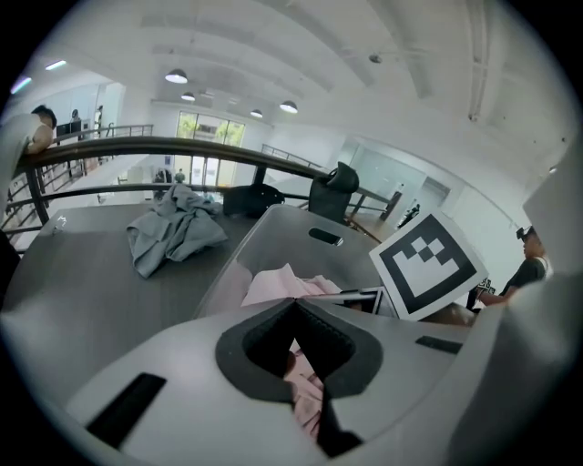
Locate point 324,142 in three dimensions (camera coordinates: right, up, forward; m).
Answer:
(0.984, 2.610, 3.518)

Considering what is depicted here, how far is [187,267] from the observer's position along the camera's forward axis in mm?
272

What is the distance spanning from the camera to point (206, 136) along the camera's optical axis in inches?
162.35

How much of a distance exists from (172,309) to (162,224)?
0.626 feet

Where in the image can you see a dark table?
(73, 273)

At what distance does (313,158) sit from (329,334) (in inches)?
180.17

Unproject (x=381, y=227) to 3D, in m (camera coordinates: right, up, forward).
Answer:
(0.963, 0.051, 1.310)

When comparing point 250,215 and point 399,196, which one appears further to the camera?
point 399,196

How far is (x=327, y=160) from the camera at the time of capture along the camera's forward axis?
3.639 meters

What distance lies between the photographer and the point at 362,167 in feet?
12.720

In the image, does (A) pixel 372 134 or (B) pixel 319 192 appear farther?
(A) pixel 372 134

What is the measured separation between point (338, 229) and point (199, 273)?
0.317 meters

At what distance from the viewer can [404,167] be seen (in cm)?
306.0

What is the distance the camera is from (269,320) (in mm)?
72

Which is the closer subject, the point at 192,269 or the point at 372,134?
the point at 192,269

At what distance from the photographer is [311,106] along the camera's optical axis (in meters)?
3.311

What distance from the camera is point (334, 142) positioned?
3.300 meters

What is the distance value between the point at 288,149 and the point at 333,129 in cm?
191.7
